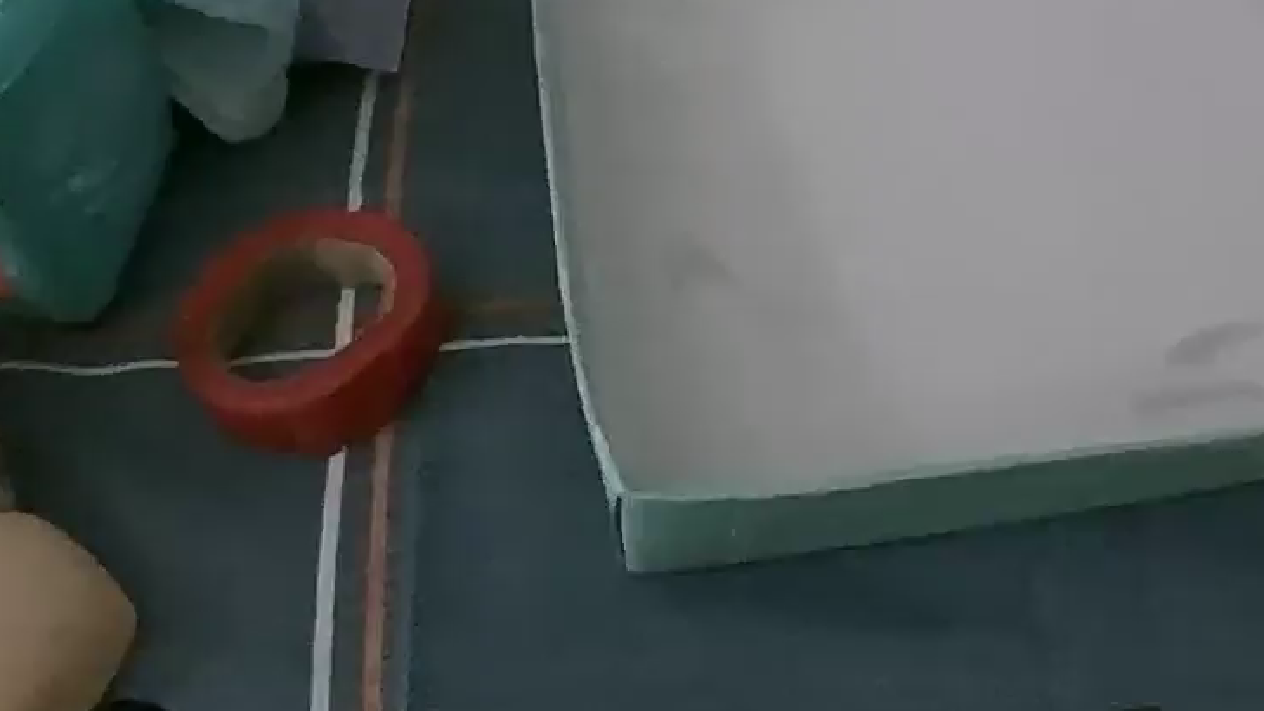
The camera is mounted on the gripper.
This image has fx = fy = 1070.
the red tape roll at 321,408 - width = 2 inches.
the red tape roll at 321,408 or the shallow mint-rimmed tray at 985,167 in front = The red tape roll.
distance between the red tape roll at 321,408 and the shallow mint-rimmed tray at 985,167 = 7 inches.
